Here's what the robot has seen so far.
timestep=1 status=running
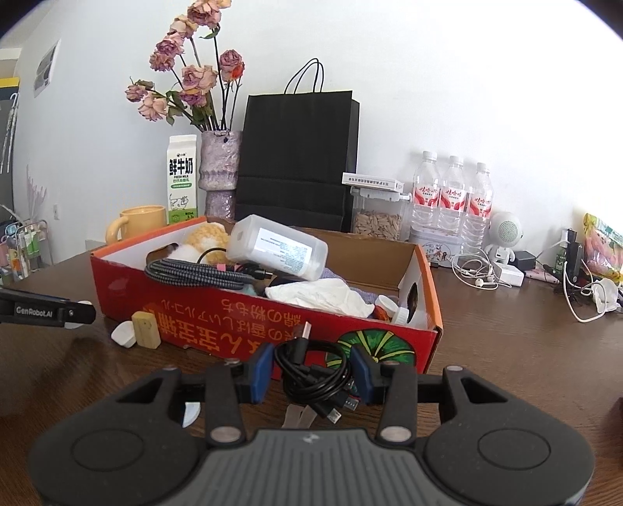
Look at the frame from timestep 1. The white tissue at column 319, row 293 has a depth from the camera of 25.8cm.
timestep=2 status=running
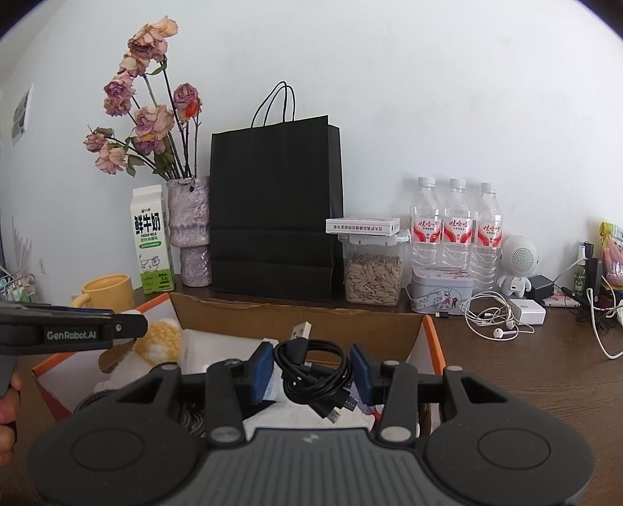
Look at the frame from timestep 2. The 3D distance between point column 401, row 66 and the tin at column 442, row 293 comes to 46.1cm.
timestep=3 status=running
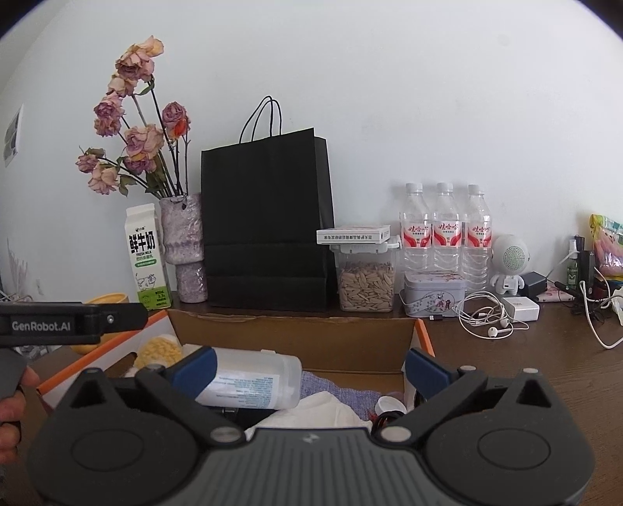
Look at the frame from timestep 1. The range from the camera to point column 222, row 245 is 30.6cm.
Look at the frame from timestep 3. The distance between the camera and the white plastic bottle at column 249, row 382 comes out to 18.6cm.
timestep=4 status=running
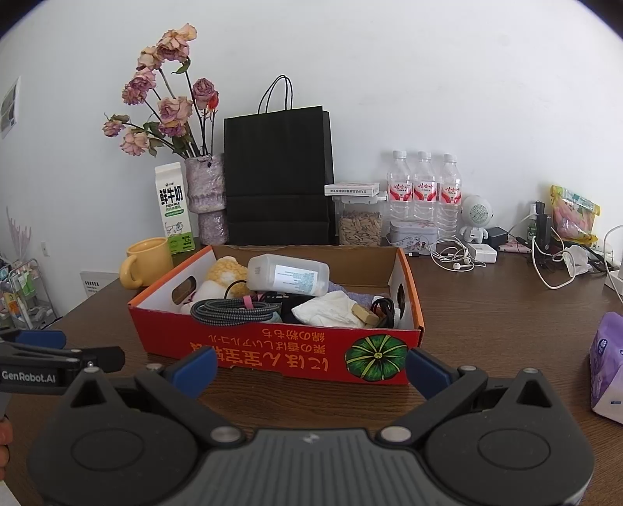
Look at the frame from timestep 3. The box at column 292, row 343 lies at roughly 33.1cm from the camera.
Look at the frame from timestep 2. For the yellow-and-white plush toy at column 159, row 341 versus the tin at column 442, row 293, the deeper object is the tin.
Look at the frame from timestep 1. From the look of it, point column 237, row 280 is 20.7cm from the camera.
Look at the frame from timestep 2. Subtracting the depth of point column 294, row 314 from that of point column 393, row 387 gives -24.3cm.
